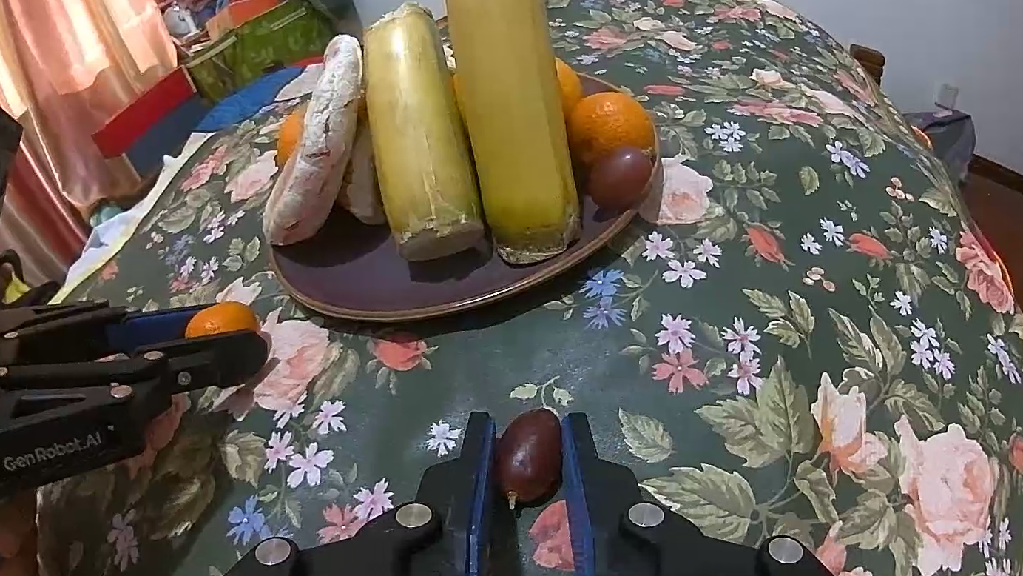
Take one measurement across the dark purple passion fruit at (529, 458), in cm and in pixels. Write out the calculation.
Real span ≈ 2.5 cm
Edge pixels: (527, 411), (531, 506)
Span in pixels = √((531 − 527)² + (506 − 411)²) = 95 px
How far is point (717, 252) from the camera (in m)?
0.16
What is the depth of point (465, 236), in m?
0.16
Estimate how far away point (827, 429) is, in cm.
12.3
